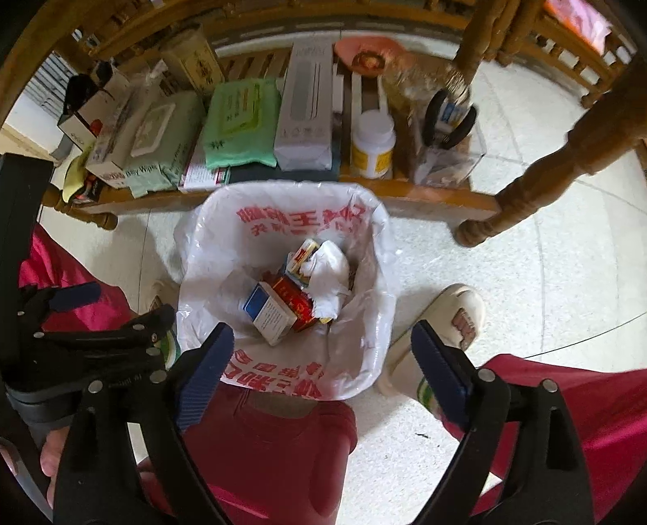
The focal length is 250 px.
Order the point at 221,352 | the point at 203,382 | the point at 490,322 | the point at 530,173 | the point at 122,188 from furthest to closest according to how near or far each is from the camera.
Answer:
1. the point at 490,322
2. the point at 122,188
3. the point at 530,173
4. the point at 221,352
5. the point at 203,382

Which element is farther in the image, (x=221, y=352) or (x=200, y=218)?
(x=200, y=218)

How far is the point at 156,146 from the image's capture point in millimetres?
266

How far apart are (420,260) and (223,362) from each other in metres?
0.425

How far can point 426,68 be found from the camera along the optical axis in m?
0.296

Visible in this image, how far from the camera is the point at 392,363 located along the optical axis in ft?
1.305

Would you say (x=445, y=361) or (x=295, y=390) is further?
(x=295, y=390)

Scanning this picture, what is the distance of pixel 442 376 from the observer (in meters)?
0.083

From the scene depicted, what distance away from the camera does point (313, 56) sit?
281 mm

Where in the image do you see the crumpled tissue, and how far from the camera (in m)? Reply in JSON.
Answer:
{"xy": [331, 278], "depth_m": 0.364}

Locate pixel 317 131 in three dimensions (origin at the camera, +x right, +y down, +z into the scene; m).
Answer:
(-0.007, -0.146, 0.255)

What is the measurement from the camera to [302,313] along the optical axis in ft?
1.299

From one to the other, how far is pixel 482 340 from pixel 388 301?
34.6 cm

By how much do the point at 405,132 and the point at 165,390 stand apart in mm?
380

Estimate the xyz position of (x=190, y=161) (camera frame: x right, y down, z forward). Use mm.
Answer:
(-200, -150, 317)

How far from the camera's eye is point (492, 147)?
476 mm

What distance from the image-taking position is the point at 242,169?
0.307 m

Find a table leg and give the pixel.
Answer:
[472,49]

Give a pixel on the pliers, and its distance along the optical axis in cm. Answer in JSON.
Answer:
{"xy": [461, 129], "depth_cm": 23.0}

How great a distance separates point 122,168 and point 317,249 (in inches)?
13.58
